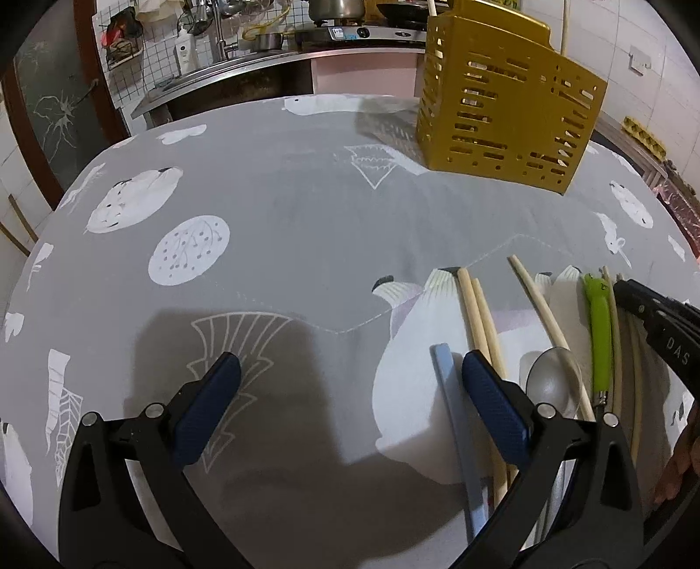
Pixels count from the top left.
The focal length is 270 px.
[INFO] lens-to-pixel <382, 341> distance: 12.0 centimeters.
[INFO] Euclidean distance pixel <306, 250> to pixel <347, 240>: 2.4 centimeters.
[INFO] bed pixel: Not in the image.
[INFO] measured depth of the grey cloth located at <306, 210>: 16.9 centimeters.
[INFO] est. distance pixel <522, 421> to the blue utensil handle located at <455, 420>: 4.1 centimeters.
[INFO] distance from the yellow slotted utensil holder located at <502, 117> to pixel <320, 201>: 15.5 centimeters.
